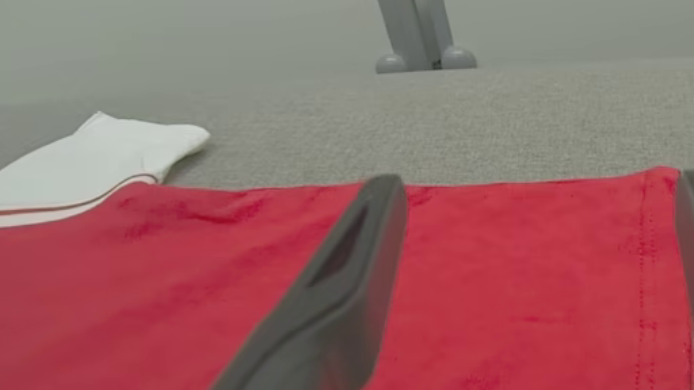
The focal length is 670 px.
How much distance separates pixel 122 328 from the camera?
308 millimetres

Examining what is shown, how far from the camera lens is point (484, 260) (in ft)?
0.910

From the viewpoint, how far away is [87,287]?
34.0cm

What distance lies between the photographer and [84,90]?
980 millimetres

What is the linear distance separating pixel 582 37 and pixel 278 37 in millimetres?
352

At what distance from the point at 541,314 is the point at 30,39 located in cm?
88.2

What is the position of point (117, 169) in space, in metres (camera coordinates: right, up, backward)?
(-0.128, 0.016, -0.435)

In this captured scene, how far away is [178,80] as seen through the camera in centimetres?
91.1

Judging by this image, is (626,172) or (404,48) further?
(404,48)

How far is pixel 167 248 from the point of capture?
0.347m

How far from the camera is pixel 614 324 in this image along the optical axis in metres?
0.231

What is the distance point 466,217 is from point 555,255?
48 mm

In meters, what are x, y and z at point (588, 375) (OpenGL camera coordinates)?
(0.080, -0.062, -0.219)

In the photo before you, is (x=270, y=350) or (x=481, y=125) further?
(x=481, y=125)

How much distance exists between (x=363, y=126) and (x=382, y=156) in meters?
0.041

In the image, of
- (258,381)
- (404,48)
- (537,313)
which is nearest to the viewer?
(258,381)

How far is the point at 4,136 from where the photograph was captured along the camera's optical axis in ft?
1.797

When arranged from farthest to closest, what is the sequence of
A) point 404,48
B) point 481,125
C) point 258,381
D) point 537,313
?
point 404,48 → point 481,125 → point 537,313 → point 258,381

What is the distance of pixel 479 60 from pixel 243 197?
462 millimetres

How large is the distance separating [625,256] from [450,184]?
0.331 feet

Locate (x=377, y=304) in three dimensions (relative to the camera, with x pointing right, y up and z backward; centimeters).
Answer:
(0.4, -1.4, -9.2)

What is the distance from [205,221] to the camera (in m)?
0.356
